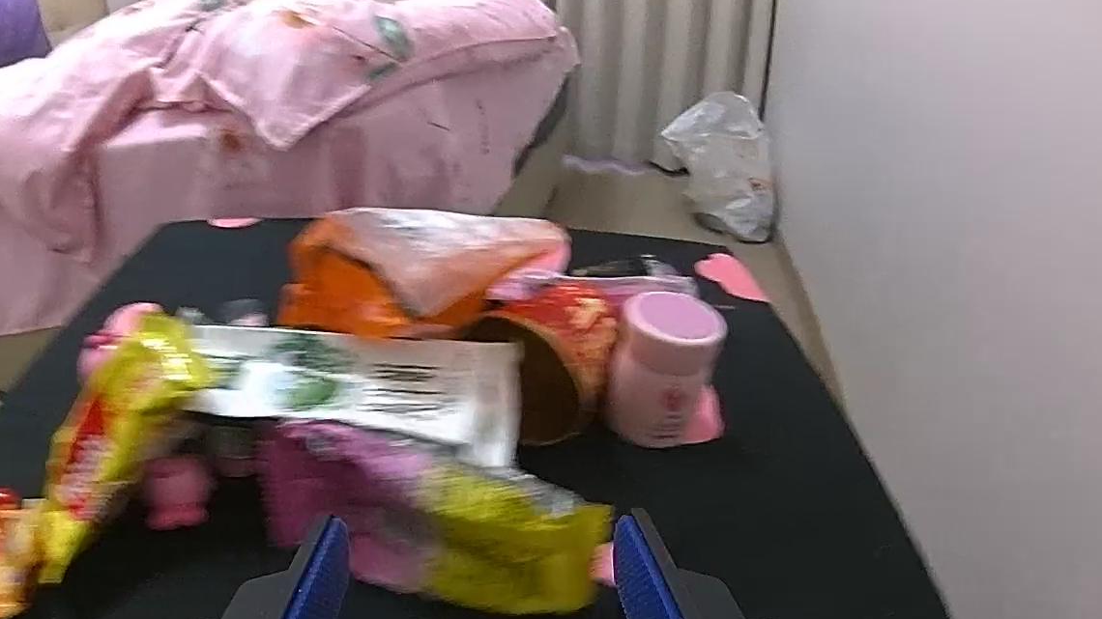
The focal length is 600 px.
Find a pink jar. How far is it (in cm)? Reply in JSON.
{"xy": [669, 335], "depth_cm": 27.0}
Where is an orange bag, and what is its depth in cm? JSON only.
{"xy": [373, 269], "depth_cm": 24.3}
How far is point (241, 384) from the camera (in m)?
0.24
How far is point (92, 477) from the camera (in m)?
0.22
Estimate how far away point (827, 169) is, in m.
1.23
